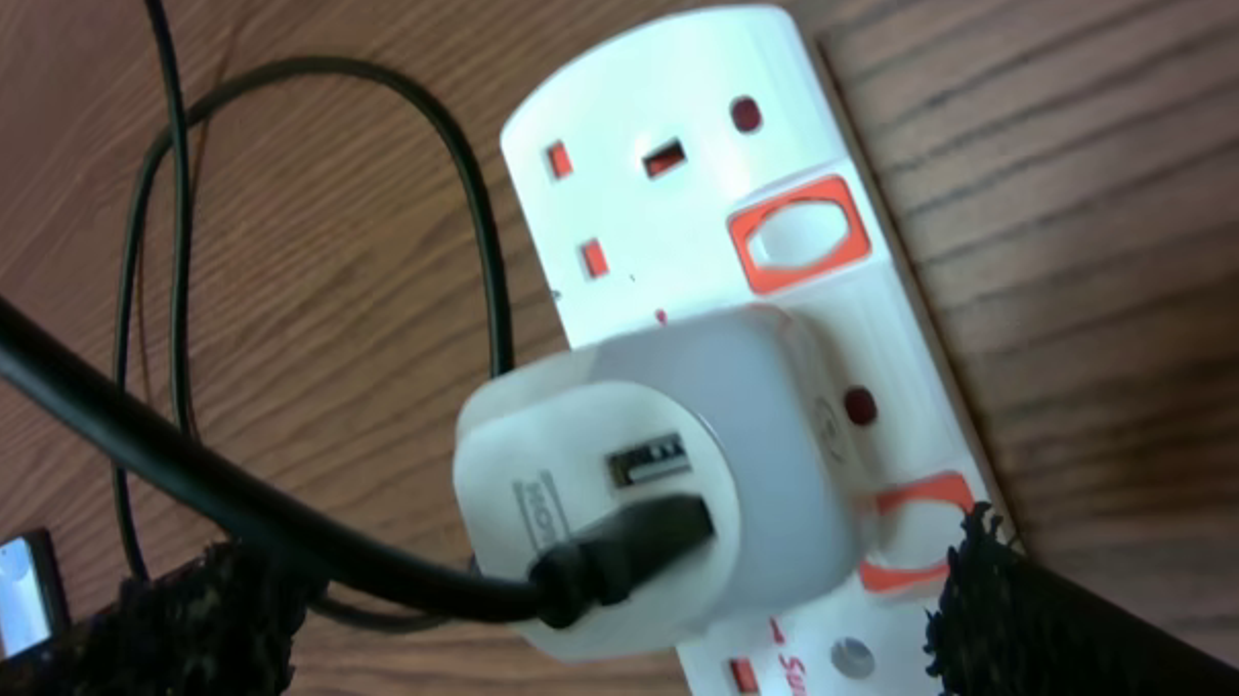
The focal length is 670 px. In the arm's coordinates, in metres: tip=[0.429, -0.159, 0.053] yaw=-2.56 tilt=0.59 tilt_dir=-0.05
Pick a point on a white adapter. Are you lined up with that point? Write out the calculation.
White adapter: pixel (687, 408)
Where the gripper would land: (629, 566)
Gap right in the image: about 0.008 m
Gap up in the image: about 0.023 m
Image right, in the arm's axes = (cos(yaw), sin(yaw)) = (cos(-2.56), sin(-2.56)) = (-0.836, -0.549)
Image up, in the arm's axes = (-sin(yaw), cos(yaw)) = (0.549, -0.836)
Move = gap right * image right + gap up * image up = 0.008 * (-0.836, -0.549) + 0.023 * (0.549, -0.836) = (0.006, -0.024) m
New position = tip + move = (0.429, -0.159) + (0.006, -0.024) = (0.435, -0.183) m
Distance to move = sqrt(0.006^2 + (-0.024)^2) = 0.025 m
Lined up (within 0.02 m)? 0.025 >= 0.02, so no
